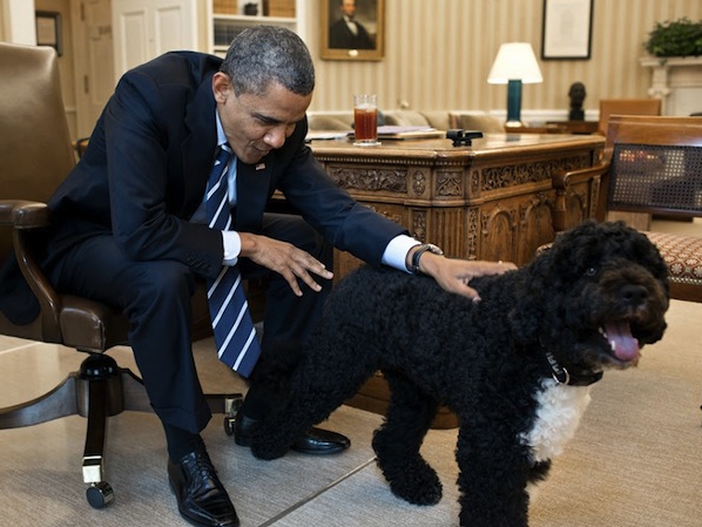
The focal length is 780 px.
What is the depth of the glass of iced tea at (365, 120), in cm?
279.9
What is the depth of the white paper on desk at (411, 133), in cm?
310.4
